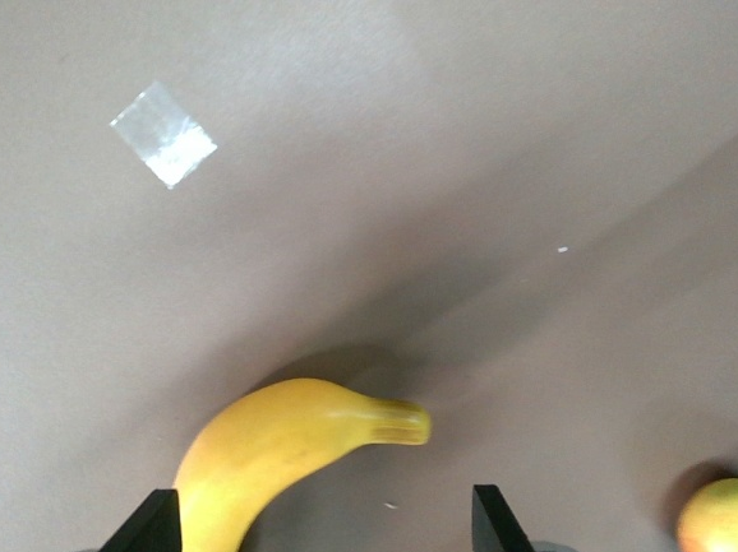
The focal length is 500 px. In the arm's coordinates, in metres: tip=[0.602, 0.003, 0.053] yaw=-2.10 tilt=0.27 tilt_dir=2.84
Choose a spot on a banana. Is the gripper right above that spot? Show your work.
Banana: pixel (289, 427)
Spot straight below the gripper: (328, 450)
Error right in the picture ≈ -0.014 m
Error up in the picture ≈ 0.012 m
Picture right, in the arm's axes = (cos(yaw), sin(yaw)) = (cos(-2.10), sin(-2.10)) = (-0.505, -0.863)
Picture up, in the arm's axes = (-sin(yaw), cos(yaw)) = (0.863, -0.505)
Move = error right * picture right + error up * picture up = -0.014 * (-0.505, -0.863) + 0.012 * (0.863, -0.505) = (0.017, 0.006) m
Target = tip + move = (0.602, 0.003) + (0.017, 0.006) = (0.619, 0.009) m
Length of the move = sqrt(0.017^2 + 0.006^2) = 0.018 m
Lined up (within 0.02 m)? 0.018 < 0.02, so yes
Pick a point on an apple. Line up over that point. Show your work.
Apple: pixel (720, 525)
Spot straight below the gripper: (328, 450)
Error right in the picture ≈ 0.174 m
Error up in the picture ≈ -0.054 m
Picture right, in the arm's axes = (cos(yaw), sin(yaw)) = (cos(-2.10), sin(-2.10)) = (-0.505, -0.863)
Picture up, in the arm's axes = (-sin(yaw), cos(yaw)) = (0.863, -0.505)
Move = error right * picture right + error up * picture up = 0.174 * (-0.505, -0.863) + (-0.054) * (0.863, -0.505) = (-0.134, -0.123) m
Target = tip + move = (0.602, 0.003) + (-0.134, -0.123) = (0.468, -0.120) m
Length of the move = sqrt((-0.134)^2 + (-0.123)^2) = 0.182 m
Lined up already (within 0.02 m)? 0.182 >= 0.02, so no
